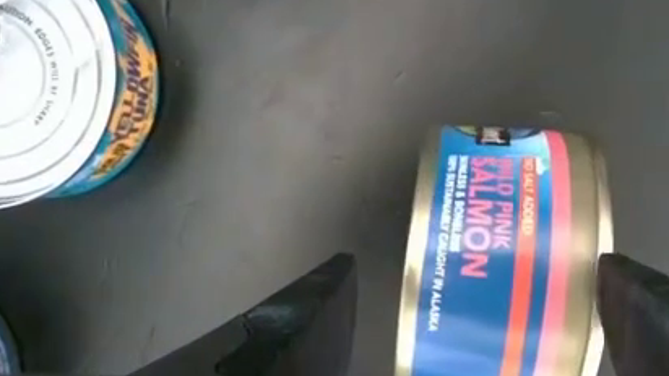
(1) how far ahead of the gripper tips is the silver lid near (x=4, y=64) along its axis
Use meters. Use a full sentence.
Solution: In the pointing direction, the distance still to close between the jaws and the silver lid near (x=4, y=64) is 0.064 meters.
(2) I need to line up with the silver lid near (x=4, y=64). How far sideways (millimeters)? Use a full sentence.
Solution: To line the gripper up with the silver lid near (x=4, y=64), it needs to move 135 millimeters left.
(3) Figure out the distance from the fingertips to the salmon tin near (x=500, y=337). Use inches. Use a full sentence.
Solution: The straight-line distance between the gripper tips and the salmon tin near (x=500, y=337) is 0.7 inches.
